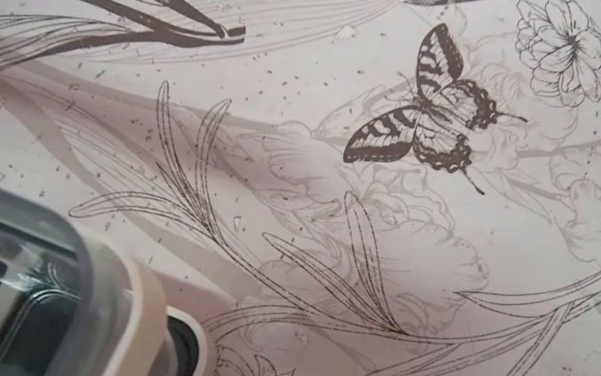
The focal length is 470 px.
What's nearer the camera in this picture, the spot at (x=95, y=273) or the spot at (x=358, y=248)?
The spot at (x=95, y=273)
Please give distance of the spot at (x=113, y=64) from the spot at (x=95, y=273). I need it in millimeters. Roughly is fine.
About 169 millimeters
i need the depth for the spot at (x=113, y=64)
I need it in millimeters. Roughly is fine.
About 239 millimeters
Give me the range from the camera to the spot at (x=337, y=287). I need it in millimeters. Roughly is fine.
About 197 millimeters
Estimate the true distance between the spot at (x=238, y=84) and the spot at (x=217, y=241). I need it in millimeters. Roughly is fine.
About 75 millimeters
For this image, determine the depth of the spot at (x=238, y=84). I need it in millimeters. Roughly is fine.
About 237 millimeters
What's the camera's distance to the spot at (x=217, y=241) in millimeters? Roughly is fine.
About 205 millimeters
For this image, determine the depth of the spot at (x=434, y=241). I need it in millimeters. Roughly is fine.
About 207 millimeters
